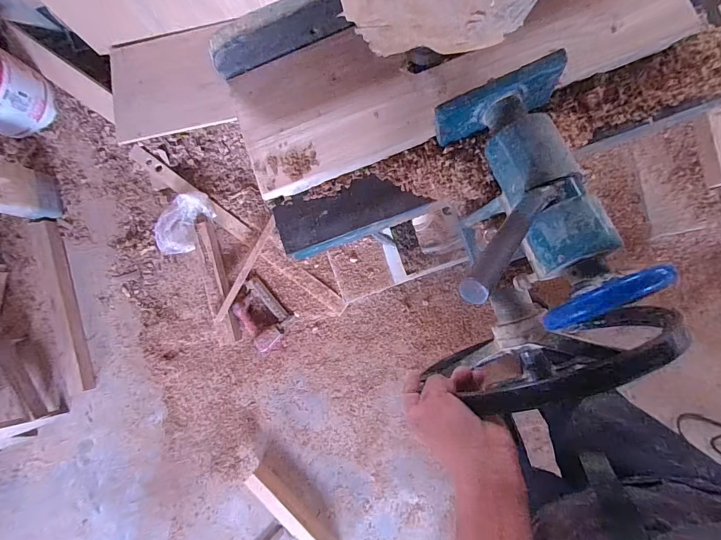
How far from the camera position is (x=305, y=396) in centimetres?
131.1

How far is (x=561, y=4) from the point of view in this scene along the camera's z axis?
0.392 meters

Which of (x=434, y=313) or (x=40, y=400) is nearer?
(x=434, y=313)

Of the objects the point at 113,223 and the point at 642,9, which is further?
the point at 113,223

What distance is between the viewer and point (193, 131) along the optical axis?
137.0cm

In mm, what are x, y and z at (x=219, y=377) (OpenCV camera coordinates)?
(-523, 400, 1368)

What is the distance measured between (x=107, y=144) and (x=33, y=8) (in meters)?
0.501

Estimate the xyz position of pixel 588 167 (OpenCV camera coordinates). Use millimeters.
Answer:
(755, -342, 1228)

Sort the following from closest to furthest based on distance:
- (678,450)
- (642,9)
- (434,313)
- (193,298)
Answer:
1. (642,9)
2. (678,450)
3. (434,313)
4. (193,298)

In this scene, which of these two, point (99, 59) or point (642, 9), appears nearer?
point (642, 9)

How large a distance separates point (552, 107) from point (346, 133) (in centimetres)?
22.0

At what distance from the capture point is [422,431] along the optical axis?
0.372 metres

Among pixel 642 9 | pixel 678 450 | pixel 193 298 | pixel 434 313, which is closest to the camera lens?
pixel 642 9

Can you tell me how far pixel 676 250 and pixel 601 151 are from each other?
15.23 inches

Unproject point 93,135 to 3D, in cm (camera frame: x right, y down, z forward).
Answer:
(-106.6, -53.7, 146.9)

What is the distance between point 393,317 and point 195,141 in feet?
3.210

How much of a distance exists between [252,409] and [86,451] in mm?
699

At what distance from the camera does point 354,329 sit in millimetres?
1283

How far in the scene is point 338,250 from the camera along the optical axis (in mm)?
1192

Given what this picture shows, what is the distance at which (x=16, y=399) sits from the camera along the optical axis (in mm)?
1468

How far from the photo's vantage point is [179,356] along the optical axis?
55.30 inches

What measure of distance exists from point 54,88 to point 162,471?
1.554 m

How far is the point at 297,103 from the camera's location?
42.2cm
